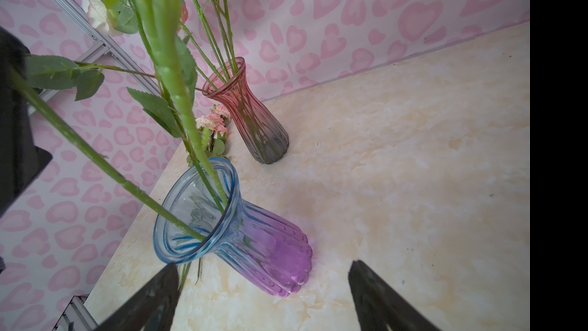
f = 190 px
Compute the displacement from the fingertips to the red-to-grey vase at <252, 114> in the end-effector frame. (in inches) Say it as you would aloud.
Left: one inch / up: zero inches / forward: thirteen inches
